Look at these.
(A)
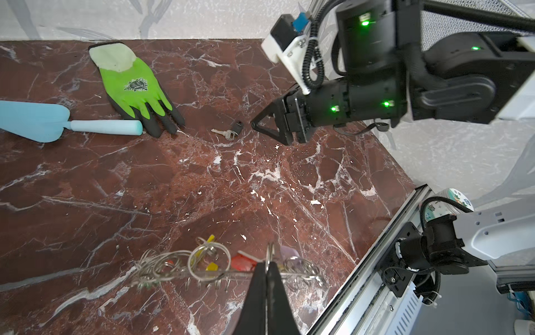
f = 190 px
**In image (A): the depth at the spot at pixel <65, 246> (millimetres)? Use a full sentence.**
Along the camera's viewing axis, the spot at pixel <65, 246> is 258 mm out.

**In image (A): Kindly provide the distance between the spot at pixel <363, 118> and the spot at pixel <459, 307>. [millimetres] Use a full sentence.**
The spot at pixel <459, 307> lies at a distance from the spot at pixel <363, 118> of about 556 mm.

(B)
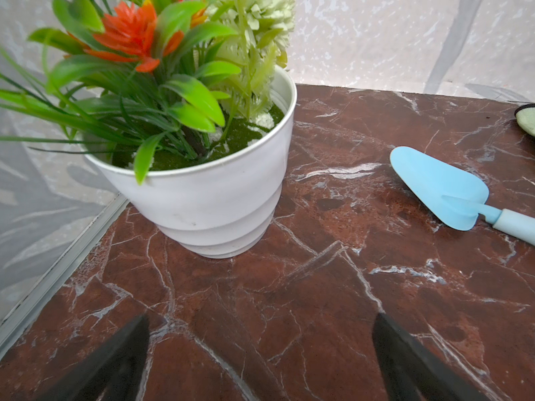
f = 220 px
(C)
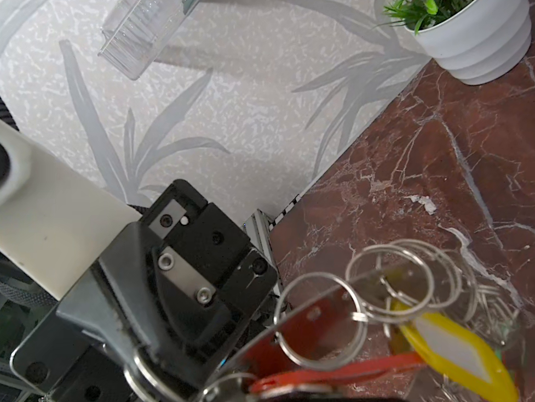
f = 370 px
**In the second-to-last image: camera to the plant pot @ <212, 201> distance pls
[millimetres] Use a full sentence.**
Seen from the camera, the plant pot @ <212, 201> lies at a depth of 117 mm.

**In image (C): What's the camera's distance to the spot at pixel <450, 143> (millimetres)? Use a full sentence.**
The camera sees the spot at pixel <450, 143> at a depth of 485 mm.

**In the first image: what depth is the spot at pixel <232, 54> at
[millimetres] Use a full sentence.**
The distance from the camera to the spot at pixel <232, 54> is 589 mm.

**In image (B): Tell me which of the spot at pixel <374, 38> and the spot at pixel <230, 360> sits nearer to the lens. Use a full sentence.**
Comparing the spot at pixel <374, 38> with the spot at pixel <230, 360>, the nearer to the camera is the spot at pixel <230, 360>.

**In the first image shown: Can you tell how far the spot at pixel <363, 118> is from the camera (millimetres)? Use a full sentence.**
The distance between the lens and the spot at pixel <363, 118> is 237 mm.

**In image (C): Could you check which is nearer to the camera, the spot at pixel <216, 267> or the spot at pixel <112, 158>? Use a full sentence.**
Weighing the spot at pixel <216, 267> against the spot at pixel <112, 158> for camera distance, the nearer is the spot at pixel <216, 267>.

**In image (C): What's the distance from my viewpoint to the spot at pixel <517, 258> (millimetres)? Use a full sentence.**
The spot at pixel <517, 258> lies at roughly 347 mm from the camera.

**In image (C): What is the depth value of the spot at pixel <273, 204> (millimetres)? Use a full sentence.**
By my estimate, the spot at pixel <273, 204> is 790 mm from the camera.

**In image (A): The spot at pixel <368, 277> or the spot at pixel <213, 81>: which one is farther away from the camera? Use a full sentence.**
Of the spot at pixel <368, 277> and the spot at pixel <213, 81>, the more remote from the camera is the spot at pixel <213, 81>.

